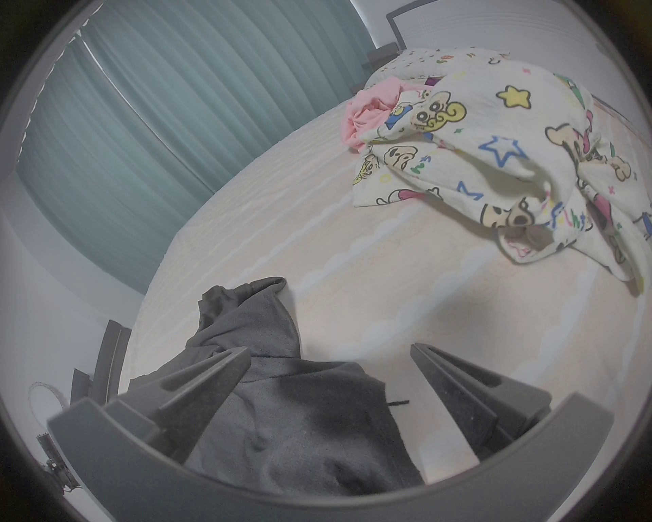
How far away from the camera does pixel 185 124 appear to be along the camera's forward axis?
810 mm

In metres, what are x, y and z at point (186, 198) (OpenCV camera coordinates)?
(-1.128, -0.509, 1.153)

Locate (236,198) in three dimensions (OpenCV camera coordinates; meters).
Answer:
(-0.282, -0.198, 0.505)

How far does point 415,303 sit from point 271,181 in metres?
0.43

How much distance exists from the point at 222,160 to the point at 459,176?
1.47 metres

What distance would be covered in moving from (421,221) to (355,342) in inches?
4.61

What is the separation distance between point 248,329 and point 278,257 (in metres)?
0.09

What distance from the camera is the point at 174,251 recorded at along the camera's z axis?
66.1 cm

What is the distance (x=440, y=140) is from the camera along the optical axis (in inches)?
4.26

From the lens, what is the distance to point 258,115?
950 mm

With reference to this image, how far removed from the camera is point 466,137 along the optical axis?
8.1 centimetres

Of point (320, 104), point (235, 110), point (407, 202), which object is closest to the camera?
point (407, 202)

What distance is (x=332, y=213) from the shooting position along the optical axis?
0.21m

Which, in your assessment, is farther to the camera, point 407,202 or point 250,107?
point 250,107

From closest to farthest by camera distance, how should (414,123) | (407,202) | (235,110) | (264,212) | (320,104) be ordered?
(414,123), (407,202), (264,212), (235,110), (320,104)

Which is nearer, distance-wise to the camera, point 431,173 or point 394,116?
point 431,173

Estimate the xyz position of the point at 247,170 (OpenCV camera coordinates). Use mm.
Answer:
(-373, -432, 743)

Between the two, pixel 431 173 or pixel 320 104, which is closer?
pixel 431 173

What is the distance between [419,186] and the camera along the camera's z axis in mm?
132

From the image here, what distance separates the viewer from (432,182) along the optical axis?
0.12 meters

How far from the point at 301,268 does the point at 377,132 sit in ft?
0.55

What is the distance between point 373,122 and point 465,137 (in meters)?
0.20

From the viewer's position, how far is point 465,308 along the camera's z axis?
9.3 centimetres
